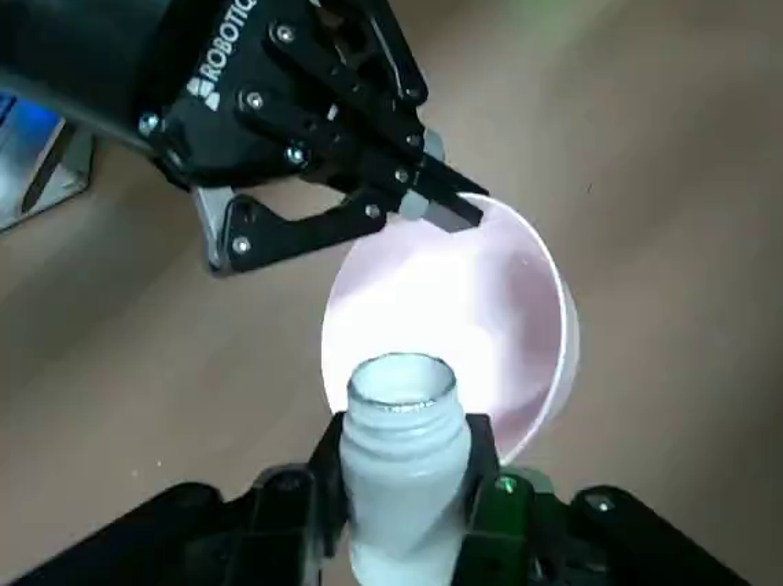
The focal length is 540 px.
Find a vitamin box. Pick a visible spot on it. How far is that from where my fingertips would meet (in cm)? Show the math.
Where the fingertips would meet: pixel (413, 439), depth ≈ 15.6 cm
Vitamin box: pixel (405, 471), depth ≈ 11.6 cm
Ahead = object depth - fingertip depth = 11.6 - 15.6 = -4.0 cm
Right of the fingertips ≈ 0.0 cm
Down from the fingertips ≈ -0.6 cm
Total distance = sqrt(ahead^2 + right^2 + down^2) = sqrt((-4.0)^2 + 0.0^2 + (-0.6)^2) = 4.0 cm
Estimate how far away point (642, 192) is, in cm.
45.7
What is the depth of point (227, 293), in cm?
54.4
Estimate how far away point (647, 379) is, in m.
0.38
